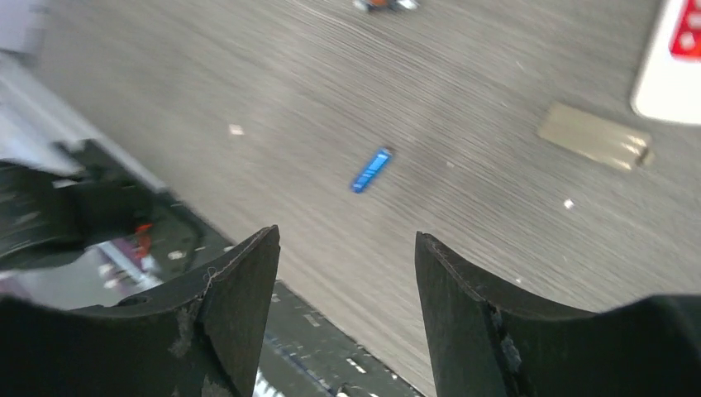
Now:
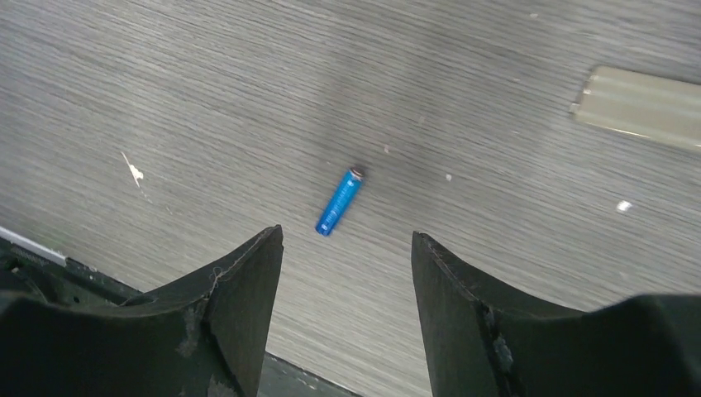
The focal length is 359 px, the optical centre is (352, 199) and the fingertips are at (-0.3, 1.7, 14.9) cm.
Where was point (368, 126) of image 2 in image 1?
[402, 121]
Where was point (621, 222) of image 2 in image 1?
[565, 216]
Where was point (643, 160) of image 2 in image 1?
[582, 171]
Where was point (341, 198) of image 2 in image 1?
[372, 169]
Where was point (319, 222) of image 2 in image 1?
[352, 185]
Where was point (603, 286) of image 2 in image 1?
[550, 266]
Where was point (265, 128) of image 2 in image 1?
[333, 112]
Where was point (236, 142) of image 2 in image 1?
[310, 119]
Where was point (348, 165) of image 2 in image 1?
[383, 145]
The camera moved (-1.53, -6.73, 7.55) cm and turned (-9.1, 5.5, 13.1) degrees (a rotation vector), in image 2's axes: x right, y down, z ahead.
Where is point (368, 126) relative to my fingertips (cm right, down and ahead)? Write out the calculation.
In image 1: (402, 121)
Lens distortion: small
Corrected for the turn = (402, 121) rotated by (9.1, -5.5, -13.1) degrees = (343, 54)
Shift in y = 54 − 126 = -72 px
Pixels from centre = 54 − 199 = -145 px
Depth = (focal length × move down − pixels from centre × move ahead) / shift = (359 × (-6.73) − (-145) × 7.55) / (-72) = (-2416.07 − (-1094.75)) / (-72) = -1321.32 / (-72) = 18.4 cm
Right of the camera = (x − centre x) × depth / focal length = (368 − 352) × 18.4 / 359 = 0.8 cm
Down from the camera = (y − centre y) × depth / focal length = (126 − 199) × 18.4 / 359 = -3.7 cm
Offset = (right, down, depth) − fingertips = (0.8, -3.7, 18.4) − (-0.3, 1.7, 14.9) = (1.1, -5.4, 3.5) cm
If I closed now, would that point be between the fingertips? no
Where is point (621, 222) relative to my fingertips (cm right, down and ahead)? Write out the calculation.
In image 1: (565, 216)
Lens distortion: small
Corrected for the turn = (565, 216) rotated by (9.1, -5.5, -13.1) degrees = (516, 116)
Shift in y = 116 − 222 = -106 px
Pixels from centre = 116 − 199 = -83 px
Depth = (focal length × move down − pixels from centre × move ahead) / shift = (359 × (-6.73) − (-83) × 7.55) / (-106) = (-2416.07 − (-626.65)) / (-106) = -1789.42 / (-106) = 16.9 cm
Right of the camera = (x − centre x) × depth / focal length = (621 − 352) × 16.9 / 359 = 12.7 cm
Down from the camera = (y − centre y) × depth / focal length = (222 − 199) × 16.9 / 359 = 1.1 cm
Offset = (right, down, depth) − fingertips = (12.7, 1.1, 16.9) − (-0.3, 1.7, 14.9) = (13.0, -0.6, 2.0) cm
If I closed now, would that point be between the fingertips? no
